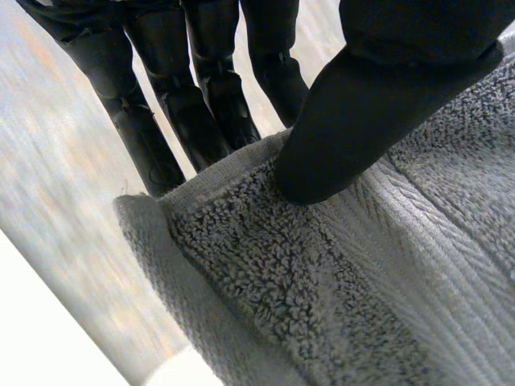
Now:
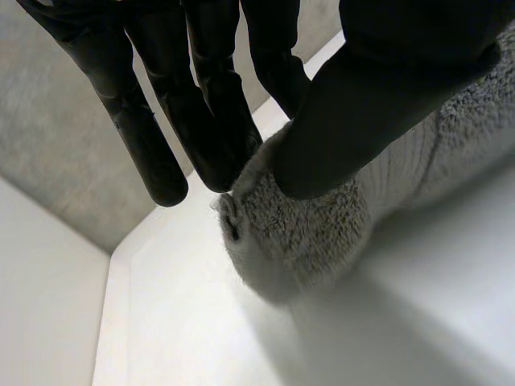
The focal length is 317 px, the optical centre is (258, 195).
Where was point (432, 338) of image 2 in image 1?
out of view
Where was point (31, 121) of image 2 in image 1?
[97, 228]
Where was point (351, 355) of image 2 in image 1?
out of view
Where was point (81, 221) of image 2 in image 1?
[118, 345]
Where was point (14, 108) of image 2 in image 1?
[85, 214]
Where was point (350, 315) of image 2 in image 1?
out of view
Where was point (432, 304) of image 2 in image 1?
out of view
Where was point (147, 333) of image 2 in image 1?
out of view
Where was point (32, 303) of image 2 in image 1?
out of view
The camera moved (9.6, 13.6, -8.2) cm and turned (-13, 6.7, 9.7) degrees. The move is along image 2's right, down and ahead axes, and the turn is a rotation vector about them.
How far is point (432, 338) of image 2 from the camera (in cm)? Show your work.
In image 1: out of view, so can't triangulate
Depth ≈ 17.3 cm
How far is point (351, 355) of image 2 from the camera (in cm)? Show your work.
In image 1: out of view, so can't triangulate
Depth ≈ 19.5 cm
